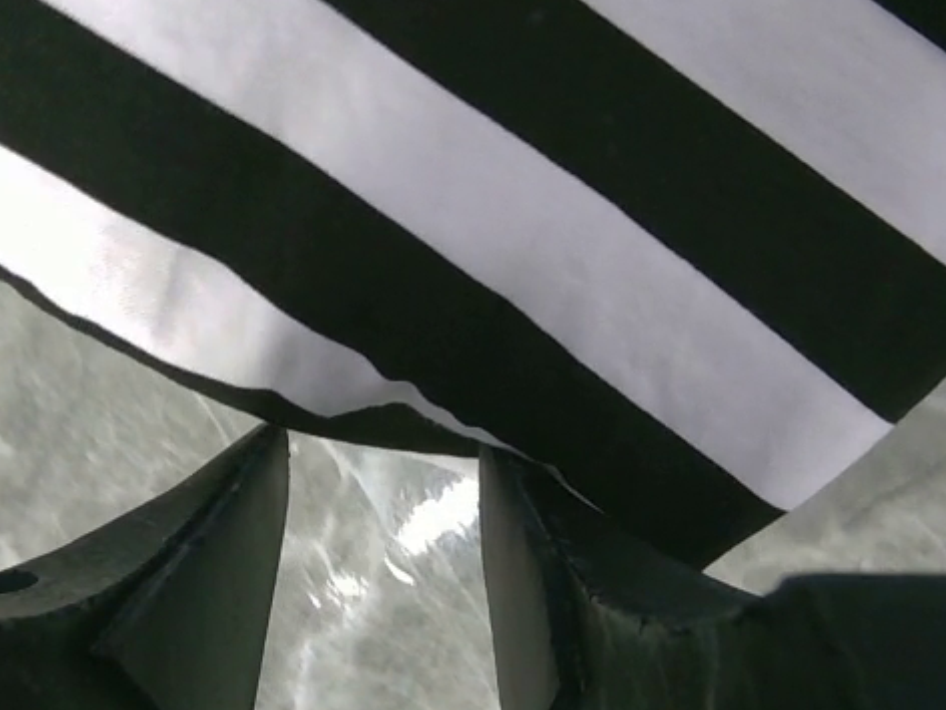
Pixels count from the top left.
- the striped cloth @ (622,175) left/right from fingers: right 0.03 m
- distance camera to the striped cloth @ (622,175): 0.11 m
